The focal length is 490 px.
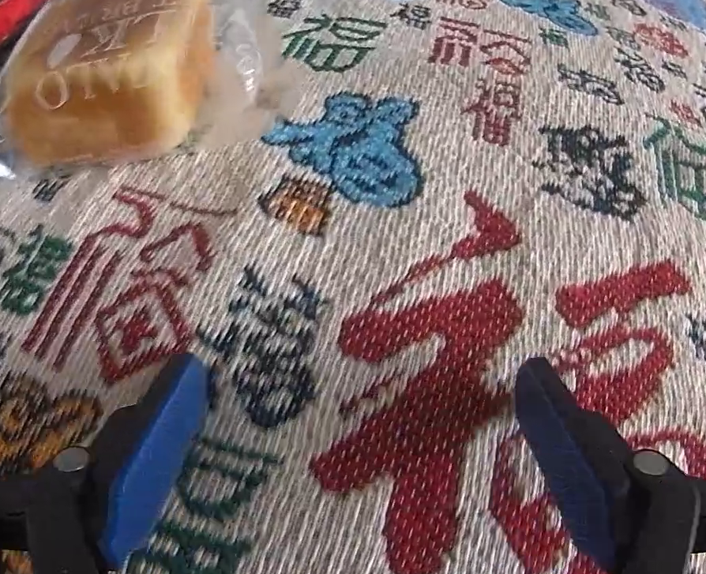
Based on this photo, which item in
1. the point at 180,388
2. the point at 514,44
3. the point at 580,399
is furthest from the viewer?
the point at 514,44

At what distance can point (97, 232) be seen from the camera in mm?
144

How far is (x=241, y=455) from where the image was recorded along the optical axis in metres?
0.112

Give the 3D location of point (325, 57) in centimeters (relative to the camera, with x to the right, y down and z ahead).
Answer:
(-1.2, -10.0, 19.6)

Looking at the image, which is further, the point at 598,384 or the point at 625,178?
the point at 625,178

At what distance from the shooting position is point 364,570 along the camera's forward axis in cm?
9.9

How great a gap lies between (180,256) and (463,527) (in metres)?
0.108

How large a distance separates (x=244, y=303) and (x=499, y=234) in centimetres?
8.1

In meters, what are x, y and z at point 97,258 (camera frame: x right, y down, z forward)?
(-0.080, -0.007, 0.139)

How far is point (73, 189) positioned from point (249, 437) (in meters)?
0.111

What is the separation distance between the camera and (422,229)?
0.486ft

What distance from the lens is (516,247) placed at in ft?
0.482

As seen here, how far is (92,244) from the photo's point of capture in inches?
5.57

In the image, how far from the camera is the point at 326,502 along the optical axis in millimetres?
108

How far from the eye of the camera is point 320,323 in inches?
5.18

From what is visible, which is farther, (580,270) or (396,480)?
(580,270)

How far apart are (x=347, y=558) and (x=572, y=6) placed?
308mm
